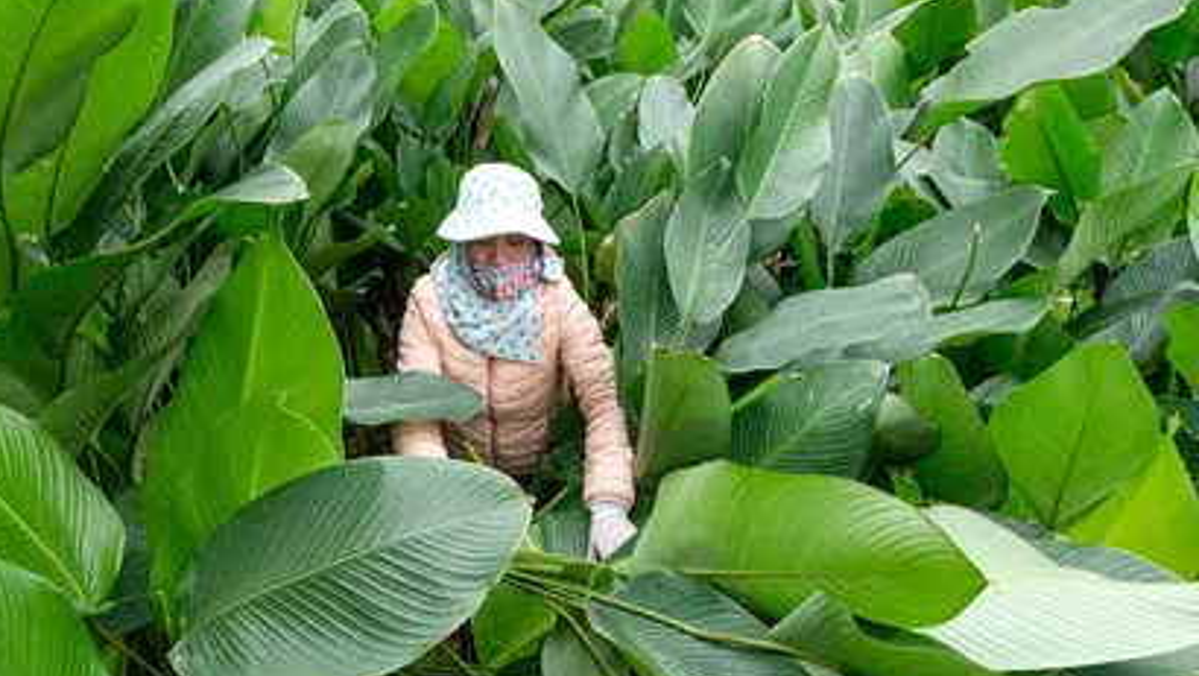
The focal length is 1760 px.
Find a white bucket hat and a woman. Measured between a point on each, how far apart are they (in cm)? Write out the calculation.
White bucket hat: pixel (498, 206), depth: about 409.3 cm
Woman: pixel (516, 349), depth: about 414.9 cm
Gap across the image: about 33.7 cm
Depth gap = 414.9 - 409.3 = 5.6 cm
Distance = sqrt(gap across the image^2 + depth gap^2) = sqrt(33.7^2 + 5.6^2) = 34.2 cm
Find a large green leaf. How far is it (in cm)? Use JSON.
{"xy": [244, 408], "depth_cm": 300.2}
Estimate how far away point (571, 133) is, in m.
4.59
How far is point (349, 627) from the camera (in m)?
2.98
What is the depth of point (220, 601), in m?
3.04
